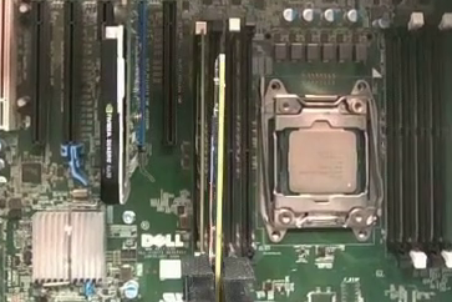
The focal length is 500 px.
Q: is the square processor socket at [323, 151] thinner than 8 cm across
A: Yes
